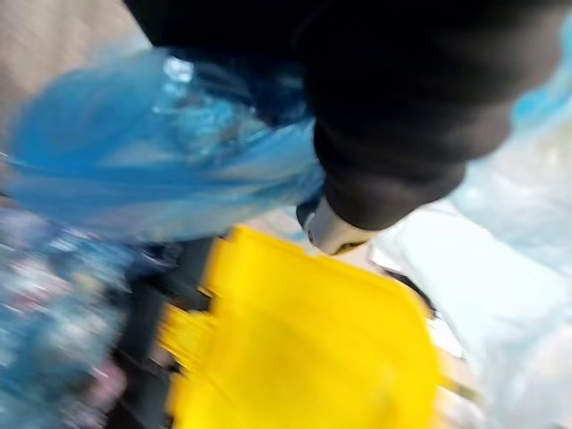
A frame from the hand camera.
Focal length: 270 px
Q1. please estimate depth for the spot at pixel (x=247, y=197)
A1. ~9.9cm

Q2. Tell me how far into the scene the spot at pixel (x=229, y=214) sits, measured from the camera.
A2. ~10.2cm

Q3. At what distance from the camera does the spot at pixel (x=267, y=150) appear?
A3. ~8.7cm

